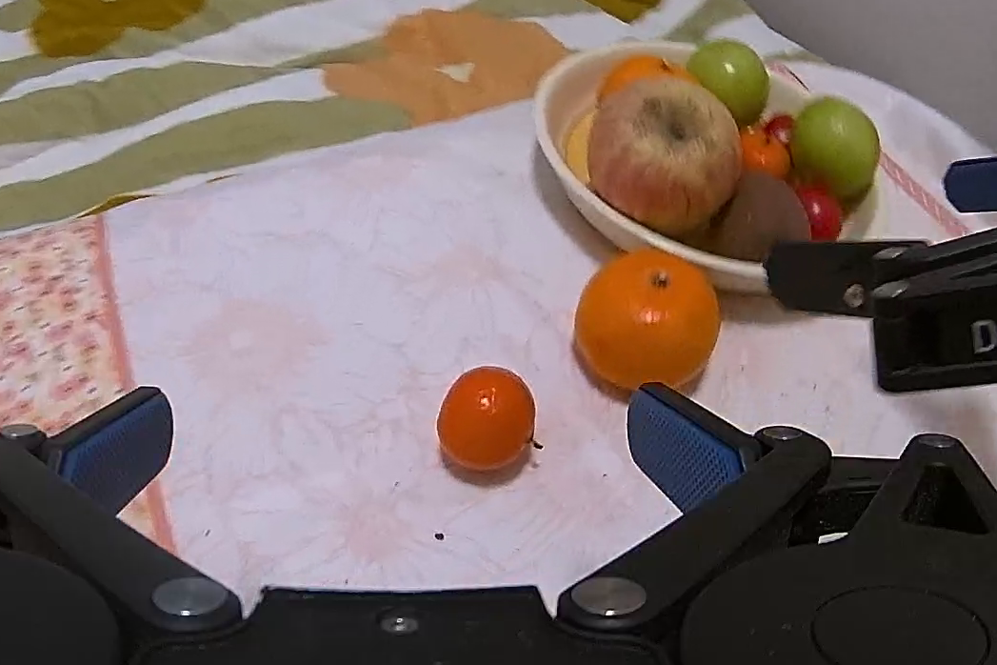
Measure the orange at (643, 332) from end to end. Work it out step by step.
Physical size: about 5.5 cm
Endpoints: (624, 388), (670, 255)
Size in pixels = sqrt((670 - 624)^2 + (388 - 255)^2) = 141 px
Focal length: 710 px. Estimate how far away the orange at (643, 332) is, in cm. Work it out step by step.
Distance from the camera = focal length * physical size / size in pixels = 710 * 5.5 / 141 = 27.7 cm
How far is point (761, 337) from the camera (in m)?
0.292
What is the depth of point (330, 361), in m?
0.286
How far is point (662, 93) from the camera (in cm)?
29.5
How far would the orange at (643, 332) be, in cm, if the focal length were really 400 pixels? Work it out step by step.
Distance from the camera = focal length * physical size / size in pixels = 400 * 5.5 / 141 = 15.6 cm
